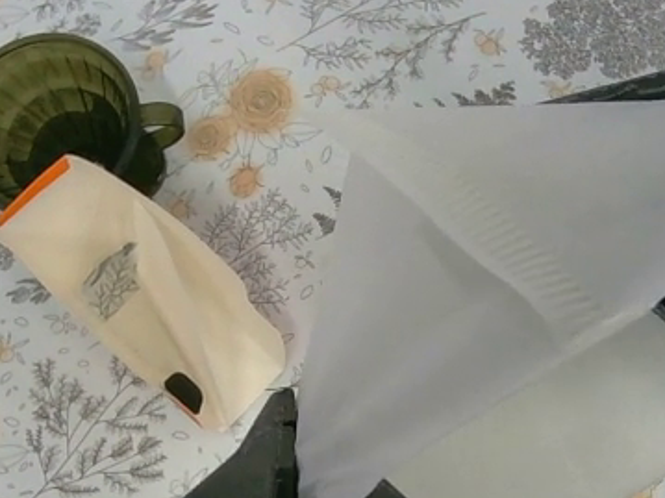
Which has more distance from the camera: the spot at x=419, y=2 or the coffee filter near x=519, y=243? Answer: That's the spot at x=419, y=2.
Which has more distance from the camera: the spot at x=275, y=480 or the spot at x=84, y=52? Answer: That's the spot at x=84, y=52.
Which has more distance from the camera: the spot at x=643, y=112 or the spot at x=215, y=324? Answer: That's the spot at x=215, y=324.
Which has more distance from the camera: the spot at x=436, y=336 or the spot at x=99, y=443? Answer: That's the spot at x=99, y=443.
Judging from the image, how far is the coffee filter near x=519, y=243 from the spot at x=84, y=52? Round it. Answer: That's roughly 36 centimetres.
